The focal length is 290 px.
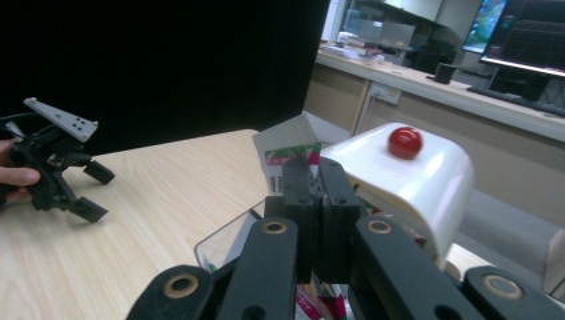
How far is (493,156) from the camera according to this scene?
4.216 feet

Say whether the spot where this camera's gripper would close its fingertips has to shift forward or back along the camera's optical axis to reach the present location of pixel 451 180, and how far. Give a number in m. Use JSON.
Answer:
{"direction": "forward", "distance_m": 0.102}

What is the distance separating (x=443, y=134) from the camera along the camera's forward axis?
1.399 metres

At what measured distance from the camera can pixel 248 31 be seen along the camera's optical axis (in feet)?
3.838

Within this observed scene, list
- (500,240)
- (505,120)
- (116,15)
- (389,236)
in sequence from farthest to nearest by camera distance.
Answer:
(500,240) → (505,120) → (116,15) → (389,236)

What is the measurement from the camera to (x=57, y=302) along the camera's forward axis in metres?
0.287

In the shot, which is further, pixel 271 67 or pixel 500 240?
pixel 500 240

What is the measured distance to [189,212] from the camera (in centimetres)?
43.7

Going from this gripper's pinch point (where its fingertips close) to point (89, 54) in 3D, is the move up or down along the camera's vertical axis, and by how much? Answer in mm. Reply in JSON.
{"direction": "up", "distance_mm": 308}

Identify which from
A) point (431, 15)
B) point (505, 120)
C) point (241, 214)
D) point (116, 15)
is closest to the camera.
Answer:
point (241, 214)

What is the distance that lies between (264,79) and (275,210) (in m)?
1.292

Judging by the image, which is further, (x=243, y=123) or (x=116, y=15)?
(x=243, y=123)

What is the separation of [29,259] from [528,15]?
1.959m

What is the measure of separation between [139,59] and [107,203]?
0.663 m

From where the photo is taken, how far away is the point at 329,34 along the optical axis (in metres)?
3.984

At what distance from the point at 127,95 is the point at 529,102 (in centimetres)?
177.4

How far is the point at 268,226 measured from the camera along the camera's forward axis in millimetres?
73

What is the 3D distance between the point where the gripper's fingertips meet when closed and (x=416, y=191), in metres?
0.101

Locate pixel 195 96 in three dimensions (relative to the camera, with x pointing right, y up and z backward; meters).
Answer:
(-0.336, 0.245, -1.122)

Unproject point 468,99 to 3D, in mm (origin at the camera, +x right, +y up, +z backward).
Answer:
(822, 267, -1269)

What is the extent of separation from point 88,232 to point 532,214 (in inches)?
63.37

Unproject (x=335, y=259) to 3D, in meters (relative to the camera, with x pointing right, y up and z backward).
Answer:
(0.015, -0.028, -0.081)

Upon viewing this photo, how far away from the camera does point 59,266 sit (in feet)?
1.055

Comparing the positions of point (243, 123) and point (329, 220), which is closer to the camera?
point (329, 220)

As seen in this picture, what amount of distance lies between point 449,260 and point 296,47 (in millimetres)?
1154

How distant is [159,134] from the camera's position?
1077 millimetres

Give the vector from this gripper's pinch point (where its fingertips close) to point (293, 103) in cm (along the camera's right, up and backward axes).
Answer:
(5.2, 29.7, -138.2)
